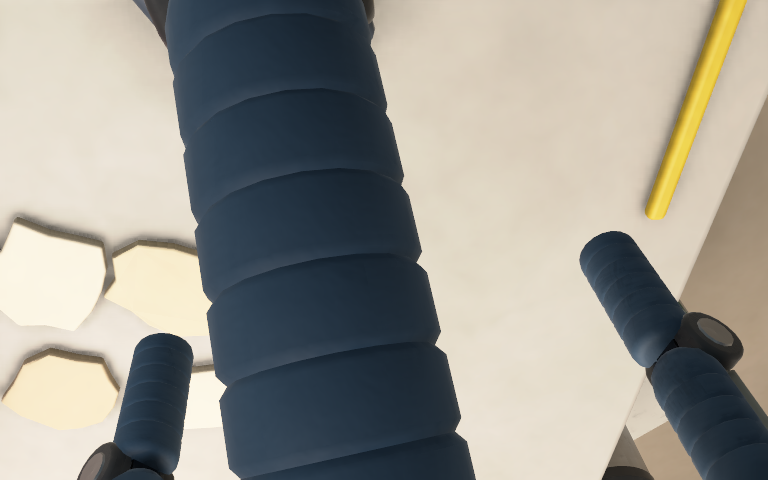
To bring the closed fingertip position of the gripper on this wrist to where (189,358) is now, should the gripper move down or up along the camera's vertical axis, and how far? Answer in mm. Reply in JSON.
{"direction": "down", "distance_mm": 43}

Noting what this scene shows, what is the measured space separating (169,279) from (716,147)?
331 mm

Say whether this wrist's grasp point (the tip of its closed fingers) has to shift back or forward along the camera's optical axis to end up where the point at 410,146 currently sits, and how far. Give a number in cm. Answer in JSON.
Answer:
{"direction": "forward", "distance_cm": 21.8}

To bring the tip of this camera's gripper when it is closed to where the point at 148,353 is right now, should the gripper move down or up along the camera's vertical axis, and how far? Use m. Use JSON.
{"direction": "down", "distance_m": 0.041}

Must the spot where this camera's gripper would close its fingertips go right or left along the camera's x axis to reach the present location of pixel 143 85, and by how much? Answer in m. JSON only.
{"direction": "left", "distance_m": 0.112}

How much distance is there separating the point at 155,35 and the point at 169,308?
0.168m

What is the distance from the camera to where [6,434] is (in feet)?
1.605

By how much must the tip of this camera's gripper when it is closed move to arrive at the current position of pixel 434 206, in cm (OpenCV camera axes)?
(3.6, -0.8, 24.5)

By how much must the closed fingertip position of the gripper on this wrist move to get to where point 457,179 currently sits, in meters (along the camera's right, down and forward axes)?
(0.049, -0.024, 0.235)

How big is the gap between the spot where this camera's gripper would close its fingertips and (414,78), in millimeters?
208

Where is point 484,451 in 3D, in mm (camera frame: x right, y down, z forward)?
(81, 170, 573)

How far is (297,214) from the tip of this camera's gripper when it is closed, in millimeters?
131

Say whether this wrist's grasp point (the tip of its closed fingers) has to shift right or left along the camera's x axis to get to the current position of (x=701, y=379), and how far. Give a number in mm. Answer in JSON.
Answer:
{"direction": "right", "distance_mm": 73}

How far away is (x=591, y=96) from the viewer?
390 millimetres

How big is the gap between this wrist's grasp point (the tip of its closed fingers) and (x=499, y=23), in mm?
216

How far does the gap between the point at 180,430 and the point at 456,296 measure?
307 mm

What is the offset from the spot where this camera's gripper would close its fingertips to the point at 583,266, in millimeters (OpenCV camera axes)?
(60, 18, 17)

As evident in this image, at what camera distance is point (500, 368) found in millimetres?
515

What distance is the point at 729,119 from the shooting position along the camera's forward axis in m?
0.411

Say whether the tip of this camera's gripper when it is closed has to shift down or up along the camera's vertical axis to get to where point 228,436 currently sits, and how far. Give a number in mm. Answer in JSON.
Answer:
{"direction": "down", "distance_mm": 24}
